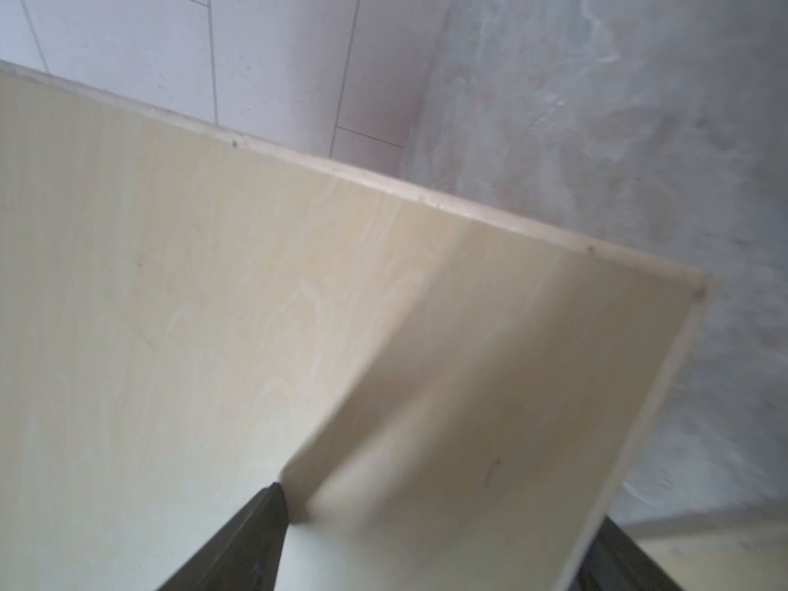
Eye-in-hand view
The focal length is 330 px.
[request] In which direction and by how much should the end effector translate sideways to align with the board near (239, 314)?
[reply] 48 mm to the left
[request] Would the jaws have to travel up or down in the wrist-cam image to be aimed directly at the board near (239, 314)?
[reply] up
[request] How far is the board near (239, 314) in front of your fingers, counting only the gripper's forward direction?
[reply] 14 mm
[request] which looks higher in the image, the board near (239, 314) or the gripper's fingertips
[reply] the board near (239, 314)
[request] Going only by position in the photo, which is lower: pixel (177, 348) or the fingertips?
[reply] the fingertips
